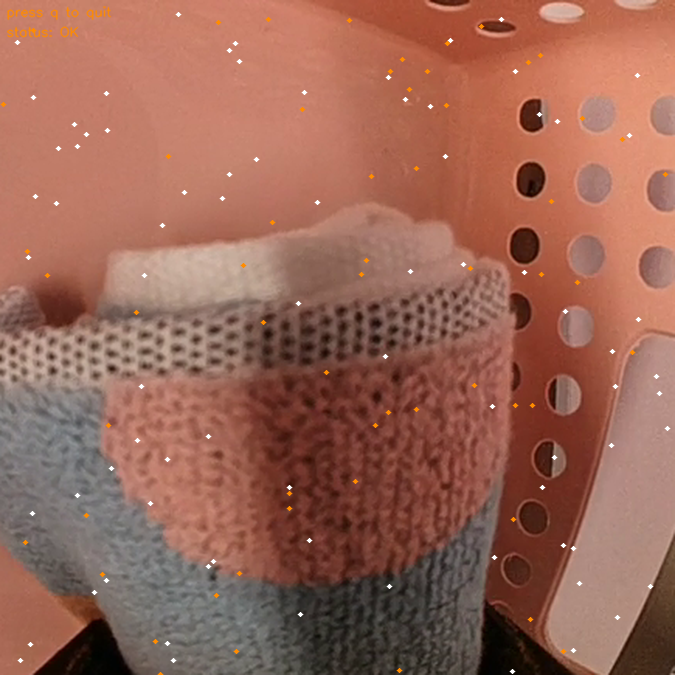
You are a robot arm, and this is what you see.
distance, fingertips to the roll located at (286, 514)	0.05 m.
